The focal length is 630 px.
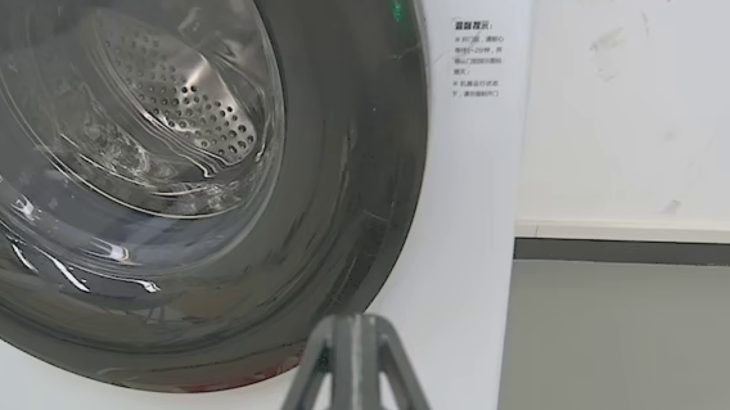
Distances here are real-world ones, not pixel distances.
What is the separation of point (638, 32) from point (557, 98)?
0.137 meters

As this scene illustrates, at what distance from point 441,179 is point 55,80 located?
1.058ft

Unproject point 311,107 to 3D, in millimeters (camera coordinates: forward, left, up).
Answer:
(404, 34, 59)

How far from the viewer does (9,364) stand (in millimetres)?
612

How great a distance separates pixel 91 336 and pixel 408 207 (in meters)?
0.311

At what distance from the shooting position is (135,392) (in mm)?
599

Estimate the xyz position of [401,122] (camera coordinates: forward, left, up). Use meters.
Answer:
(0.378, -0.020, 0.046)

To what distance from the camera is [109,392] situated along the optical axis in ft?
1.987

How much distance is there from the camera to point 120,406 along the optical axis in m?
0.613

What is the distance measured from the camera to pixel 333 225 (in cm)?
42.7

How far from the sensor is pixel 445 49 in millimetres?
412

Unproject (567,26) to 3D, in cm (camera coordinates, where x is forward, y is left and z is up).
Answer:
(96.4, -28.6, 25.1)

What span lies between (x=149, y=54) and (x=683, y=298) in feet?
2.869

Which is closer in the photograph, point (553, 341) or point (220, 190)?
point (220, 190)

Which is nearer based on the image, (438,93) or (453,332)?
(438,93)

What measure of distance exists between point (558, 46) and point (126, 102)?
66.8 cm

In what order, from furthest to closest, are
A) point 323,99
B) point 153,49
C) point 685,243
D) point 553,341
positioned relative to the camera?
point 685,243
point 553,341
point 153,49
point 323,99

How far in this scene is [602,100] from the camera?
0.998 meters

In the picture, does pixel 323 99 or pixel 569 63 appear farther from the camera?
pixel 569 63

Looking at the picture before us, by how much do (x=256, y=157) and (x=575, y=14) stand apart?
623 mm

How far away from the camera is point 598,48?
96.8cm

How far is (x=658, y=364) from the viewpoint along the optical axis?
0.870 m

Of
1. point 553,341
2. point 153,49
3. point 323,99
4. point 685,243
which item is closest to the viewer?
point 323,99
